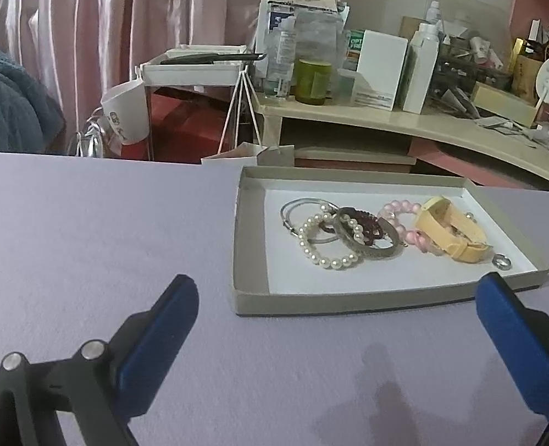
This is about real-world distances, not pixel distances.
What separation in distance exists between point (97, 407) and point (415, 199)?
39.9 cm

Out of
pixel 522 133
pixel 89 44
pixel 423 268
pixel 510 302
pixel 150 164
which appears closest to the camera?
pixel 510 302

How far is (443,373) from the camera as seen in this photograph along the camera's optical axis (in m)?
0.199

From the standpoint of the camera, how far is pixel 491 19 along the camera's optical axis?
845 mm

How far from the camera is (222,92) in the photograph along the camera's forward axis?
782 millimetres

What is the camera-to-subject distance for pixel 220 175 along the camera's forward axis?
407mm

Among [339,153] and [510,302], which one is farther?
[339,153]

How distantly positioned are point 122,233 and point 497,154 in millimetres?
737

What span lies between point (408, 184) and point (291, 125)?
438 mm

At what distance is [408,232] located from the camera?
32.0cm

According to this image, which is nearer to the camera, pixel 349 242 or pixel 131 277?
pixel 131 277

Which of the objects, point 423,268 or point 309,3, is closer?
point 423,268

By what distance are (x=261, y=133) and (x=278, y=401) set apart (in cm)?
59.1

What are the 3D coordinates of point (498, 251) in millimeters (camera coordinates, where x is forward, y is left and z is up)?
(308, -240, -38)

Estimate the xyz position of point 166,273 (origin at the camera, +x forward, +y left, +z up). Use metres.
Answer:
(0.270, 0.091, -0.043)

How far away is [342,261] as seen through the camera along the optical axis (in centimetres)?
28.8

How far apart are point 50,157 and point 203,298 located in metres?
0.353

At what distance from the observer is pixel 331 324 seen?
238 millimetres

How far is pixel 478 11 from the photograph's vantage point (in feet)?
2.737

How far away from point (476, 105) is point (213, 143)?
2.480 ft

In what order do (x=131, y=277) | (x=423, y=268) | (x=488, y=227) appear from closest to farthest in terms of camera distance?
(x=131, y=277) → (x=423, y=268) → (x=488, y=227)

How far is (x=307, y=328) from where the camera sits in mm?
236

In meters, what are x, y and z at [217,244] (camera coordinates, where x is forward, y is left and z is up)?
(0.306, 0.052, -0.020)
